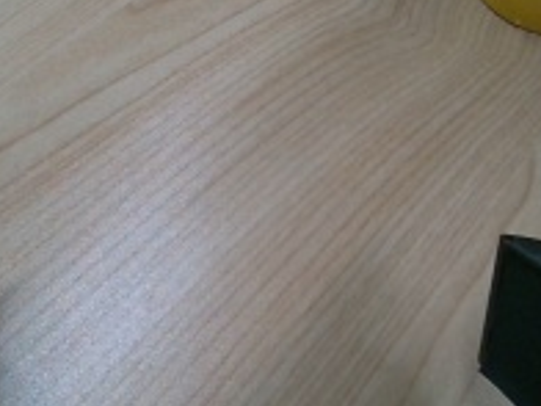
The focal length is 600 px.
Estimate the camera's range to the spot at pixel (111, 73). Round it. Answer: 13 cm.
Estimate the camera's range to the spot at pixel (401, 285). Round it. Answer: 12 cm.
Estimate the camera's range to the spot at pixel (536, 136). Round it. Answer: 15 cm.
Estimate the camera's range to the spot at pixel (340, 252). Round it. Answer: 12 cm.
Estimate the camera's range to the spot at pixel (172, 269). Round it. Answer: 11 cm.
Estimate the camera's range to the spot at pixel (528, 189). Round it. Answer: 14 cm.
